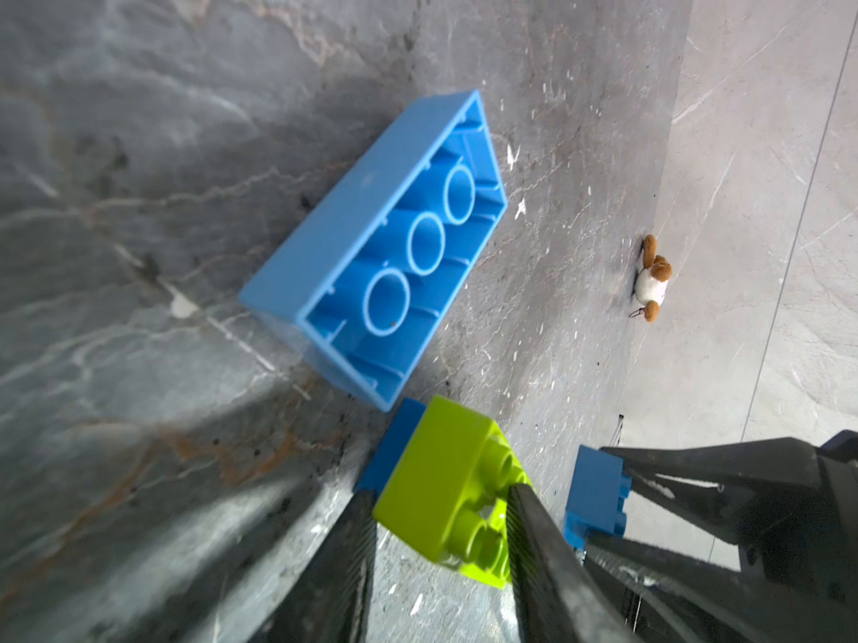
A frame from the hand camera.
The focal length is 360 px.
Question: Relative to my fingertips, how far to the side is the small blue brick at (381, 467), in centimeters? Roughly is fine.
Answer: 2 cm to the left

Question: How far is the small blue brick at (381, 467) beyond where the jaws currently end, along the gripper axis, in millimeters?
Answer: 14 mm

